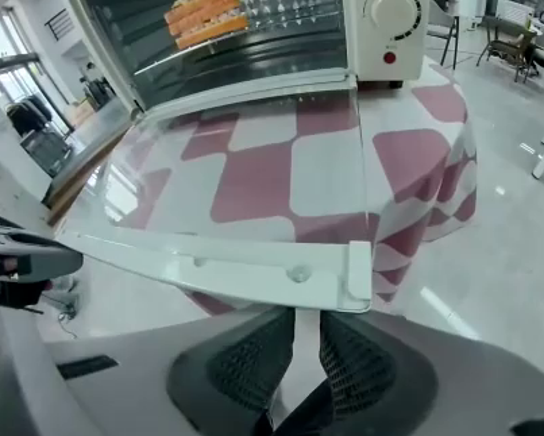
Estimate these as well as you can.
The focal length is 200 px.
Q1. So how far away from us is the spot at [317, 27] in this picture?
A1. 6.2 inches

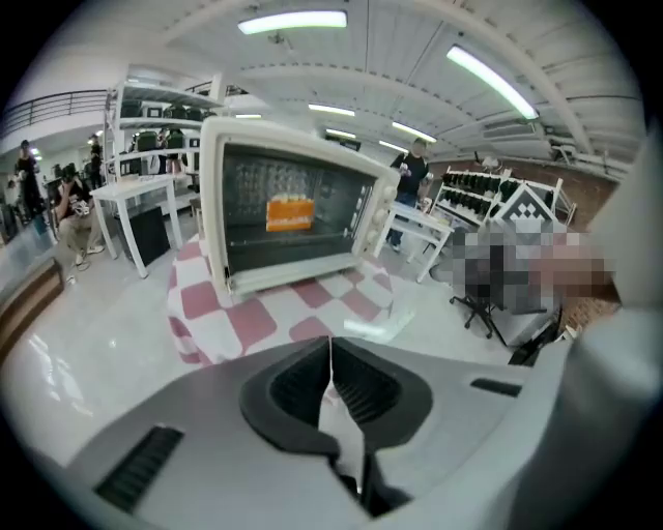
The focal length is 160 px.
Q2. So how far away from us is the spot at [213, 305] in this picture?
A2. 9.2 inches

